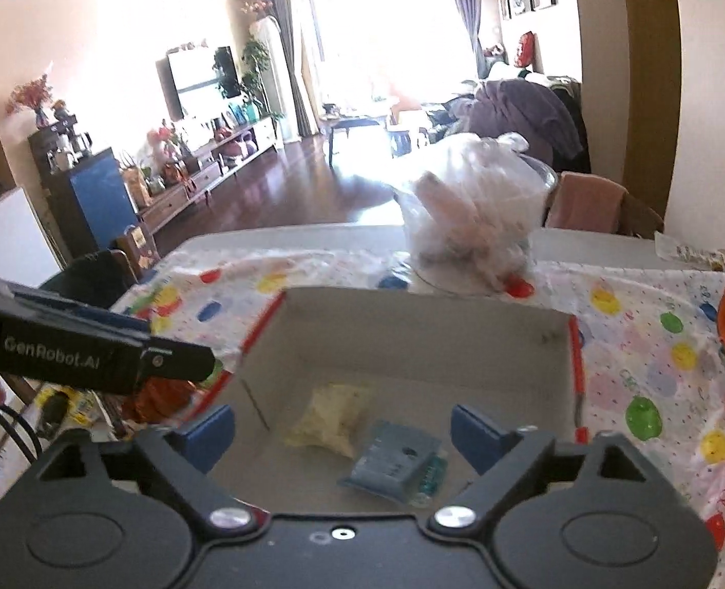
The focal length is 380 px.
Q1. i need the depth for the spot at pixel (281, 498)
(in feet)
A1. The depth of the spot at pixel (281, 498) is 1.0 feet.

Q2. Which of the spot at pixel (257, 11) and the spot at pixel (358, 189) is at the front, depth-wise?
A2. When the spot at pixel (257, 11) and the spot at pixel (358, 189) are compared by distance to the camera, the closer is the spot at pixel (358, 189).

Q3. Find the difference in distance from the camera, the spot at pixel (39, 189) versus the spot at pixel (464, 286). (in feet)
A3. The offset in depth of the spot at pixel (39, 189) relative to the spot at pixel (464, 286) is 4.1 feet.

